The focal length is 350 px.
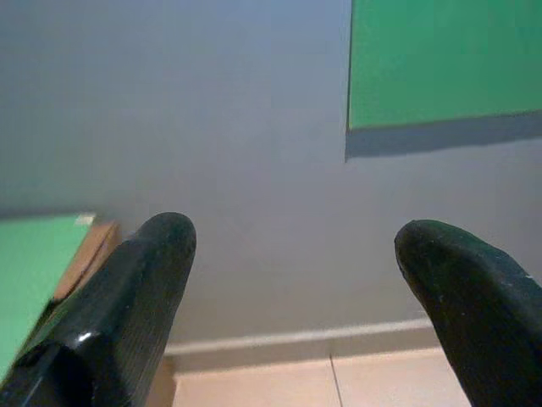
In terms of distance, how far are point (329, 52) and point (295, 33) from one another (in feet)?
0.177

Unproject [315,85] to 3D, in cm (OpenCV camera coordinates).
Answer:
(6.0, -17.0, 49.5)

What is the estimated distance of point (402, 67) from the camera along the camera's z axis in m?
0.476

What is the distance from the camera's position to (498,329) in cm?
6.4

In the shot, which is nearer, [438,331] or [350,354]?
[438,331]

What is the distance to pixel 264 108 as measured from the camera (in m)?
0.509

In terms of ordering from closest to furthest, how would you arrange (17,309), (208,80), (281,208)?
1. (17,309)
2. (208,80)
3. (281,208)

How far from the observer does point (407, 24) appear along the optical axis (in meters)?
0.448

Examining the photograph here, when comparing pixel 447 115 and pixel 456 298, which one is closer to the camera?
pixel 456 298

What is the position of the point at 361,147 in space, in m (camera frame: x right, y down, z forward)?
(0.140, -0.091, 0.554)

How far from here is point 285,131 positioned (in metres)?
0.532

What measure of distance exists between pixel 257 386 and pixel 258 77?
69.9 cm

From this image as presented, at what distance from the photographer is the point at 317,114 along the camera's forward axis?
1.701ft

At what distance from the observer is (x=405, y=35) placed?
0.454 meters

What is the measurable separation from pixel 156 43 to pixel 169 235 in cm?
44.4

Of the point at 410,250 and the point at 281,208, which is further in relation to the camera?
the point at 281,208

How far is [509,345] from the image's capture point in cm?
6.1

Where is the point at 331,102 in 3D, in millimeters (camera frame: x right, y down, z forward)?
(86, -150, 510)

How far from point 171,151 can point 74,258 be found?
205 mm

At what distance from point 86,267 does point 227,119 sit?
0.285 metres

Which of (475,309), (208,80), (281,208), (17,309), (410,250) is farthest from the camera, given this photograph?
(281,208)

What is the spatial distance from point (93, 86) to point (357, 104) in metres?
0.373

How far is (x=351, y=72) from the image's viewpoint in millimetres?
481
